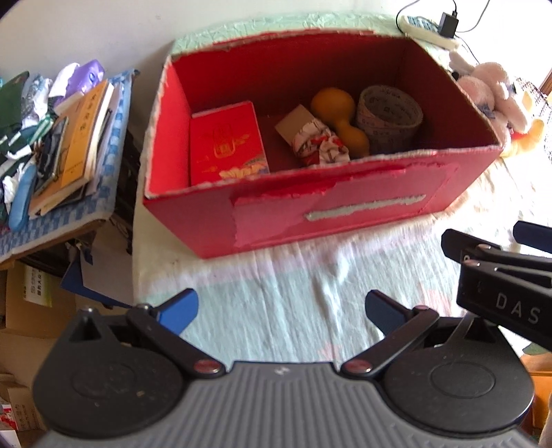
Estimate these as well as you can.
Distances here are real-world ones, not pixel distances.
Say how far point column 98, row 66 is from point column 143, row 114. 230 mm
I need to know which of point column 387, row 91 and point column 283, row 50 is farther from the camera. Point column 387, row 91
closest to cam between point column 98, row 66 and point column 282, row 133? Point column 282, row 133
